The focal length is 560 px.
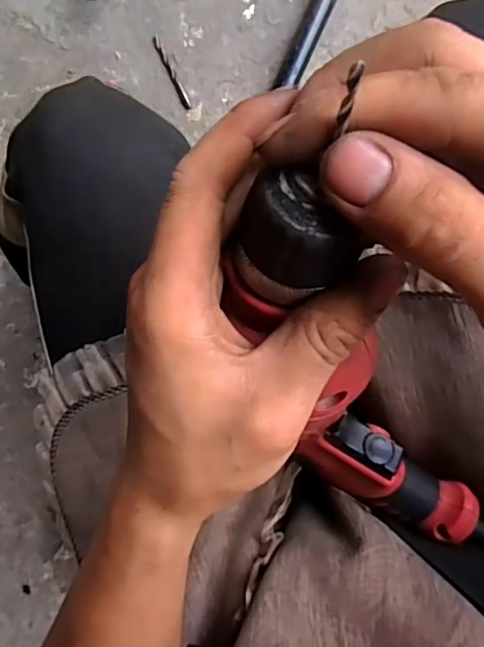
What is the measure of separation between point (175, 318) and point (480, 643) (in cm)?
25.7

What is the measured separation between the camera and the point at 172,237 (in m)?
0.17

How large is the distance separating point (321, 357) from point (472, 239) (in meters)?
0.06

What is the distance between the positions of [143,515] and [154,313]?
8.1 cm

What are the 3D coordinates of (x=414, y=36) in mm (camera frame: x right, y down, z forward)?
(49, -83, 158)

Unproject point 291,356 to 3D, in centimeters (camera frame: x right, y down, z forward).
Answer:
(1.5, 1.0, 18.0)

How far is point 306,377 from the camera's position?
180 mm

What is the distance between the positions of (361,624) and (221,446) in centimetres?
19.3

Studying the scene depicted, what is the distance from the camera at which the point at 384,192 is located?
13.4 centimetres

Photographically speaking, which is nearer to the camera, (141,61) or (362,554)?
(362,554)

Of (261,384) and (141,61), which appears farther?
(141,61)

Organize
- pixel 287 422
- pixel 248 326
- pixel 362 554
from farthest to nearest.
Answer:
1. pixel 362 554
2. pixel 248 326
3. pixel 287 422

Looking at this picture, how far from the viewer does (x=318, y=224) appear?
0.15 m

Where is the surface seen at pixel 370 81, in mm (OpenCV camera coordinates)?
(31, -60, 135)

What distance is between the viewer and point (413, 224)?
0.435 ft

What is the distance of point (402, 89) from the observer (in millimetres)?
133

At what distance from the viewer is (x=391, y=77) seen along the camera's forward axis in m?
0.14

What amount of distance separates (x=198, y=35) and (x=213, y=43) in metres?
0.02

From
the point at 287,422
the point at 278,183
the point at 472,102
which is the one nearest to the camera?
the point at 472,102

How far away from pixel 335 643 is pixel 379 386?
5.39 inches

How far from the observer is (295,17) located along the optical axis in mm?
750

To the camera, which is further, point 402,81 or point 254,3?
point 254,3

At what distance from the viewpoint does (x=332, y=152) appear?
13.8cm
